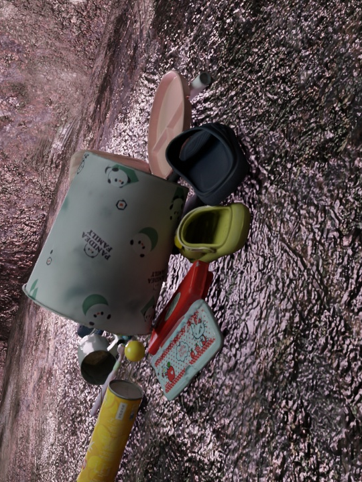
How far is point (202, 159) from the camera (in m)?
0.924
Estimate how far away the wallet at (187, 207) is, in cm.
110.2
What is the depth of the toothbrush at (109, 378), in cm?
132.5
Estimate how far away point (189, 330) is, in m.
0.931
